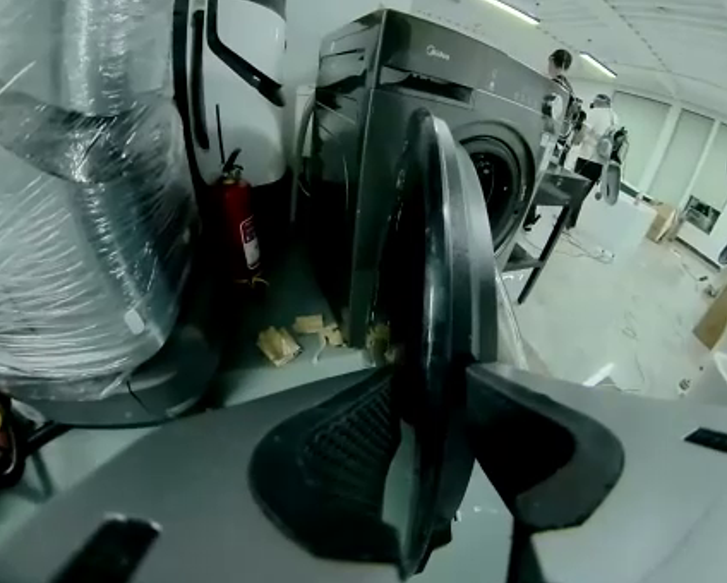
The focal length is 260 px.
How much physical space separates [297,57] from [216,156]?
68.8 cm

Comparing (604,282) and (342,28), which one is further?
(604,282)

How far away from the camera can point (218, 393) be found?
27.50 inches

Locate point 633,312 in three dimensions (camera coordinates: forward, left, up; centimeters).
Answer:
(134.1, -201.3, -27.6)

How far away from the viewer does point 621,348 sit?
1120 millimetres

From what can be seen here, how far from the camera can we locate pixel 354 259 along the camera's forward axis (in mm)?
565

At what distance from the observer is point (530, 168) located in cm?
54.7

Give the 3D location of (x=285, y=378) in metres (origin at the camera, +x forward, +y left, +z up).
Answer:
(0.753, 0.224, -0.246)

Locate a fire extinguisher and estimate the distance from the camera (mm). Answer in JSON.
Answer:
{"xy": [240, 225], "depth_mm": 785}

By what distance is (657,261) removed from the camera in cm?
196.2

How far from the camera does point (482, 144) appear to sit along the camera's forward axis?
1.495 ft

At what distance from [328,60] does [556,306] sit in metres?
1.764

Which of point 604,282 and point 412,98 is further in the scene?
point 604,282

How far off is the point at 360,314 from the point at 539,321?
1191mm

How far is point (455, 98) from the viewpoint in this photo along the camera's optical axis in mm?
365

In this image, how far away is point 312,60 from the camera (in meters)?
1.055

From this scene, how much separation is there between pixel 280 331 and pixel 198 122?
32.62 inches

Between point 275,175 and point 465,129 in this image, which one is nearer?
point 465,129
